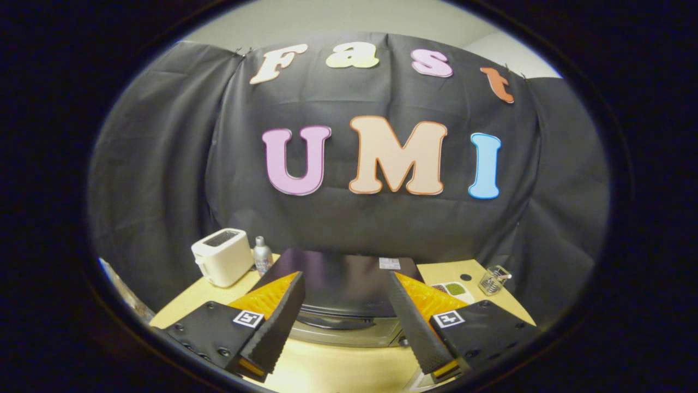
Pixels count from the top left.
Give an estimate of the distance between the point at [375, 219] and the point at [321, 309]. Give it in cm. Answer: 46.6 cm
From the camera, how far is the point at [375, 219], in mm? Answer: 662 mm
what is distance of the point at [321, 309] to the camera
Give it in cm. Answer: 23.3 cm
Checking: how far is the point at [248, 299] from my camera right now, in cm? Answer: 8.4 cm
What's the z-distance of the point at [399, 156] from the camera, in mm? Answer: 596 mm
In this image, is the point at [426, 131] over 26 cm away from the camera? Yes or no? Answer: Yes
